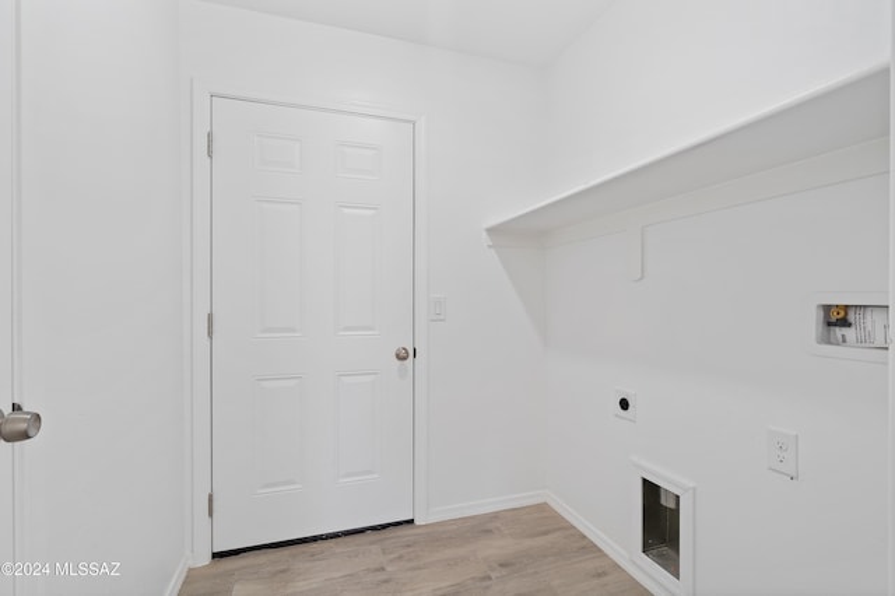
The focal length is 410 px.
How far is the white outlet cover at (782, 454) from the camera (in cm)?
118.1
